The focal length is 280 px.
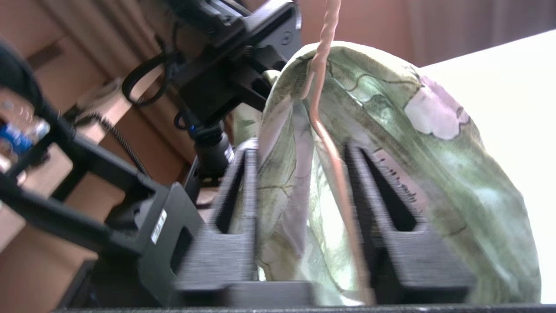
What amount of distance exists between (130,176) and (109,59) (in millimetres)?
1549

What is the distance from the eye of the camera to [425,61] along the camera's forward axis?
55.62 inches

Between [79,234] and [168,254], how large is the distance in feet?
0.354

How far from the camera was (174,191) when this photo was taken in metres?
0.371

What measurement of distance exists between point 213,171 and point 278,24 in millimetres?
547

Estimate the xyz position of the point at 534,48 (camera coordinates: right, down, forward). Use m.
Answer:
(0.548, -0.235, 0.592)

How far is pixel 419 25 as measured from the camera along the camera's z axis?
1331 mm

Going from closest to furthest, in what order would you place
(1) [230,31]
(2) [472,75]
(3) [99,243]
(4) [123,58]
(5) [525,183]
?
1. (1) [230,31]
2. (3) [99,243]
3. (5) [525,183]
4. (2) [472,75]
5. (4) [123,58]

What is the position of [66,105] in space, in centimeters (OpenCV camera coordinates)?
(-112.6, -27.4, 145.5)

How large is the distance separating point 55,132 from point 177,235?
0.597 ft

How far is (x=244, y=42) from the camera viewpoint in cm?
21.3

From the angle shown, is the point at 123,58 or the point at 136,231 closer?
the point at 136,231

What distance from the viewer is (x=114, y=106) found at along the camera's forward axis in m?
1.214

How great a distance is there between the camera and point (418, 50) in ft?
4.592

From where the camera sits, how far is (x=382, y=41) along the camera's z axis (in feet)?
4.649

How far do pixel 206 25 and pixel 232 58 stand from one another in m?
0.031

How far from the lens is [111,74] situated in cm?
160.4

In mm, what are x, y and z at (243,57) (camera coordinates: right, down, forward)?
(-28, -78, 218)

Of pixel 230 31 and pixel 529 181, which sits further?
pixel 529 181

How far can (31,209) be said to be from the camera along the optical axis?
240mm

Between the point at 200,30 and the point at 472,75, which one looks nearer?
the point at 200,30

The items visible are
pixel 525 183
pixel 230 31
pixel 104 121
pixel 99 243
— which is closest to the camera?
pixel 230 31

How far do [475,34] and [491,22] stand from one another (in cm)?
6.8
